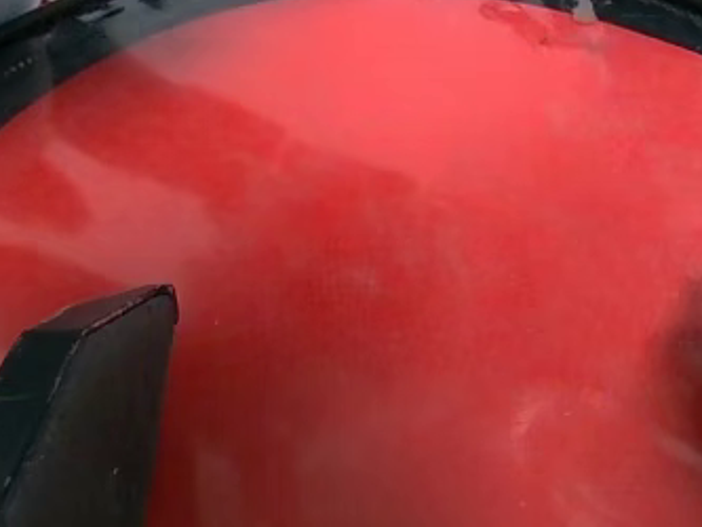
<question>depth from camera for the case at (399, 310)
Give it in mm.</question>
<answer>115 millimeters.</answer>
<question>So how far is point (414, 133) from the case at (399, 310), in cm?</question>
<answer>3.3 centimeters.</answer>
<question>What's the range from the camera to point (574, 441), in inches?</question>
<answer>4.0 inches.</answer>
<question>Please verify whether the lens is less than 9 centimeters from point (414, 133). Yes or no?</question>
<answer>No.</answer>
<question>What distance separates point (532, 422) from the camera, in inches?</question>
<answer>4.1 inches.</answer>
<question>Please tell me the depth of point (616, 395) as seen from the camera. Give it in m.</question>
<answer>0.106 meters.</answer>
